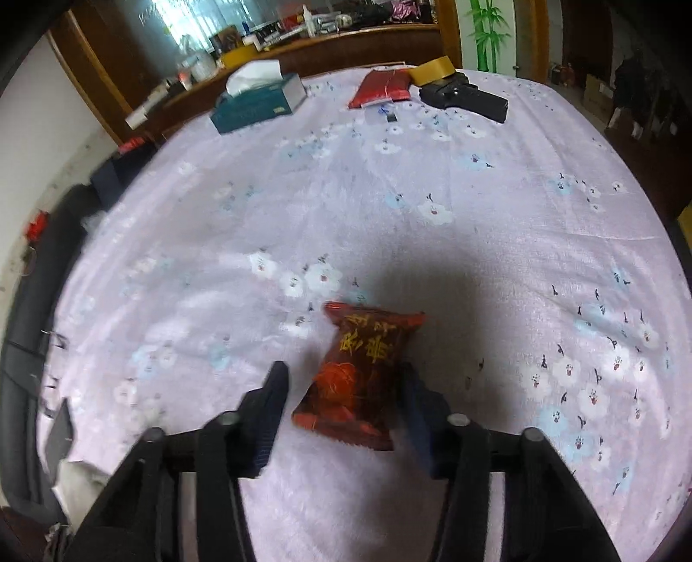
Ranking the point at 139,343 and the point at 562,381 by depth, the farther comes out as the point at 139,343.
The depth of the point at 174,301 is 0.203 m.
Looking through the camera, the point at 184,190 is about 0.302 m away.
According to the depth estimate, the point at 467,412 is 0.115 m from the camera.
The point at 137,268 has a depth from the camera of 0.251 m.
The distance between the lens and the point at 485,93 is 0.222 m.
